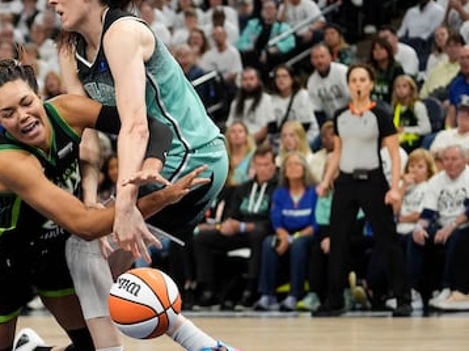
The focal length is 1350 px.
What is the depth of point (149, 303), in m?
4.578
